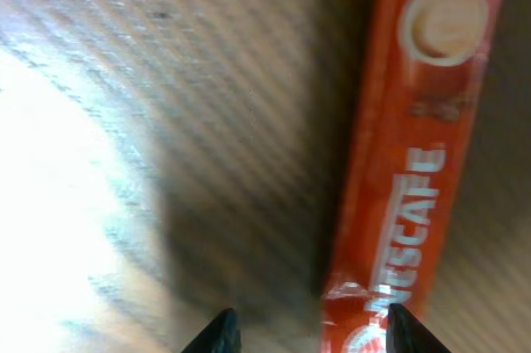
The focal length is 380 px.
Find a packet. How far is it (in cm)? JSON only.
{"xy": [432, 28], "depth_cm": 7.7}
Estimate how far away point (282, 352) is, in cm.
10.9
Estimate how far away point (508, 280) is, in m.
0.12
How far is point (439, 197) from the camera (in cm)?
9.3
